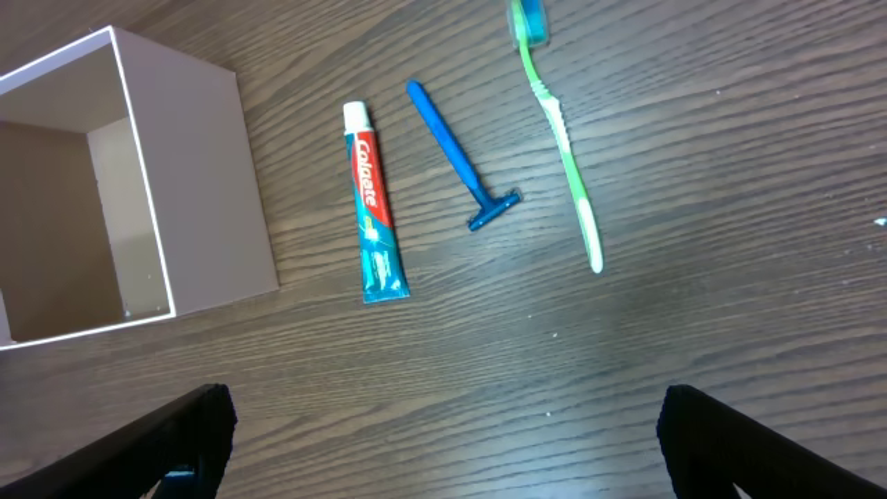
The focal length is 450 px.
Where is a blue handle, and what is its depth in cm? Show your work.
Position in the image: (420, 97)
Endpoints: (409, 81), (478, 191)
Size in the image = √((478 − 409)² + (191 − 81)²) = 130 px
Actual size ≈ 9.3 cm
Distance from the camera = focal length × actual size ÷ size in the image = 450 × 9.3 ÷ 130 = 32.2 cm
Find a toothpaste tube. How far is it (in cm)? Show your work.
Position in the image: (380, 257)
Endpoints: (363, 103), (386, 298)
Size in the image = √((386 − 363)² + (298 − 103)²) = 196 px
Actual size ≈ 14.4 cm
Distance from the camera = focal length × actual size ÷ size in the image = 450 × 14.4 ÷ 196 = 33.1 cm
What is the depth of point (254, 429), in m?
0.397
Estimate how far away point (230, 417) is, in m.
0.095
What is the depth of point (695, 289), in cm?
28.2
